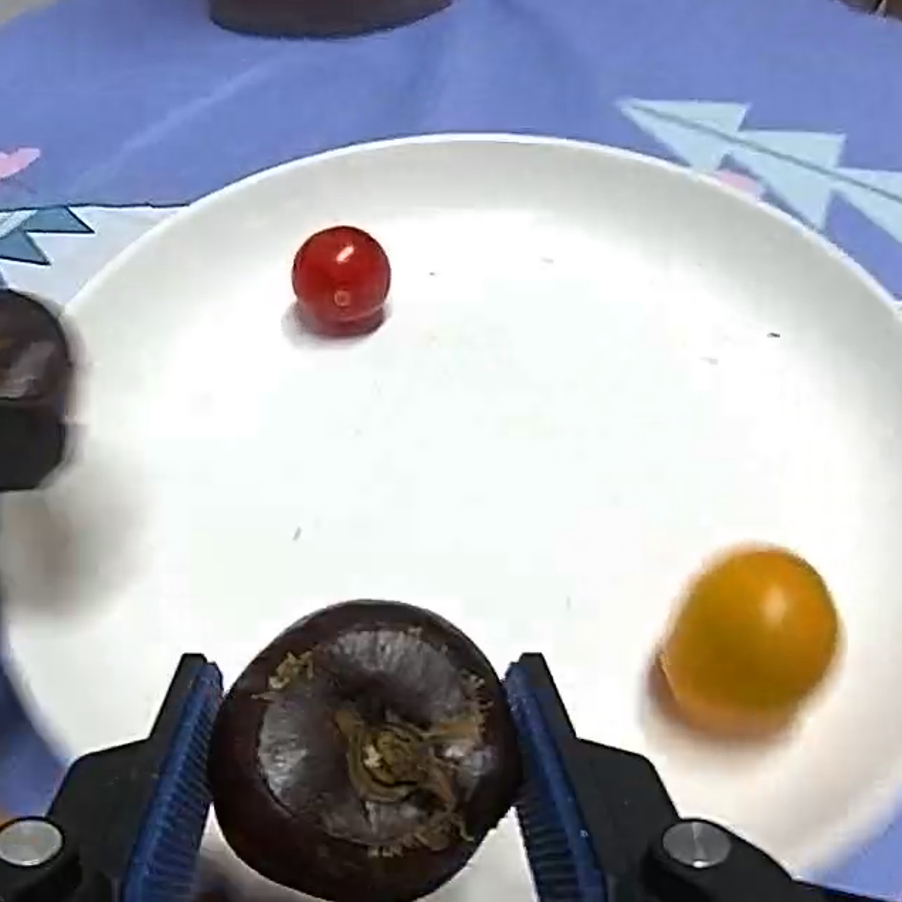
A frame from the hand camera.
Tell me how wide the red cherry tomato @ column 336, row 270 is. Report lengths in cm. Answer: 3.0
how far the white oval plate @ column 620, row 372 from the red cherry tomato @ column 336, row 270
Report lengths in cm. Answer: 9.0
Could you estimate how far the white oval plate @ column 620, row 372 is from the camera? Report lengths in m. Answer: 0.253
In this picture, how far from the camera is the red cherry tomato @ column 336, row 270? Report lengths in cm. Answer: 25.4
